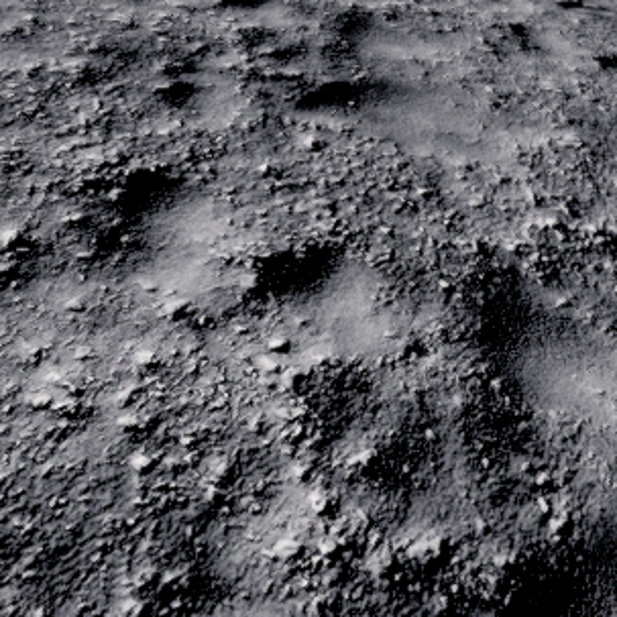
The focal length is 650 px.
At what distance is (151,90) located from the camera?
4687 mm

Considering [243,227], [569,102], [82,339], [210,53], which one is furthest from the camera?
[569,102]

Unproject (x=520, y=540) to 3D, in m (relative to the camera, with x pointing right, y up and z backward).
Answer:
(0.80, -0.92, -2.79)

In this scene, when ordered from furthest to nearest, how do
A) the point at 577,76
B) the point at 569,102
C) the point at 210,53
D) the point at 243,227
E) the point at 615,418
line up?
the point at 577,76 → the point at 569,102 → the point at 210,53 → the point at 243,227 → the point at 615,418

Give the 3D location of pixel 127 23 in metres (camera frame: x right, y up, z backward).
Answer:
(-1.60, 2.49, -5.44)

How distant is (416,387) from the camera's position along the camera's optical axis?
10.6ft

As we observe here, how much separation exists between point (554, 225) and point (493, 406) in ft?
6.32

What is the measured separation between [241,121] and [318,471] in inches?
113

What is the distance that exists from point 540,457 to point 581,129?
3911 millimetres

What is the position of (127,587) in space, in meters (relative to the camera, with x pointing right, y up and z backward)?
(-0.62, -0.95, -2.16)

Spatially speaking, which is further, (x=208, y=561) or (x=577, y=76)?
(x=577, y=76)

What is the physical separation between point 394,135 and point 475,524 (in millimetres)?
3203

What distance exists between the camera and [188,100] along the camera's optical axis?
15.5ft

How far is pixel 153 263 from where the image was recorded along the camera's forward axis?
11.0 ft

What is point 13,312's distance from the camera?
2836 millimetres

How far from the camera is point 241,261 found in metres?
3.55

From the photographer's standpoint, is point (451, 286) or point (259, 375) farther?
point (451, 286)

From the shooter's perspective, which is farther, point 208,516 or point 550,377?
point 550,377

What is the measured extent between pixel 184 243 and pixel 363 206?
1.29 meters

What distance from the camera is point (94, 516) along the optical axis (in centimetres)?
229

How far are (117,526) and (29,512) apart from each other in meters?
0.32

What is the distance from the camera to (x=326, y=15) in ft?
22.1

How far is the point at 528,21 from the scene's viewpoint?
8.29m
